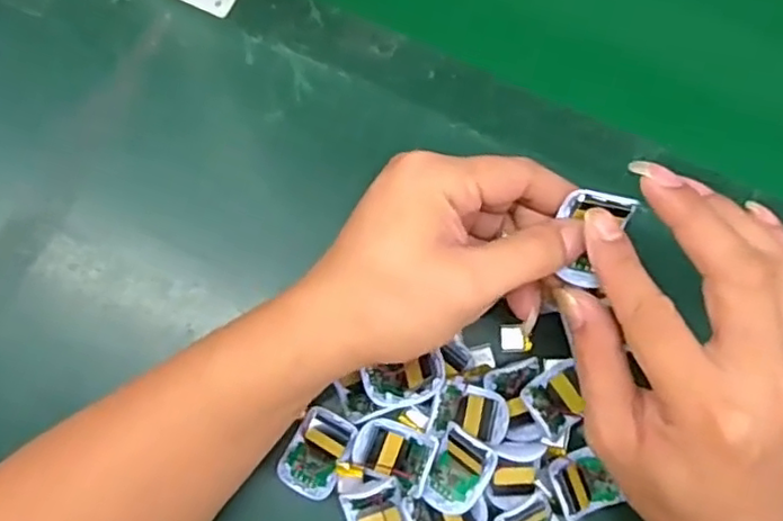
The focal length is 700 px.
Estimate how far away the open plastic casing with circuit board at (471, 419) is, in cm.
36.0
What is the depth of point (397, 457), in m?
0.343
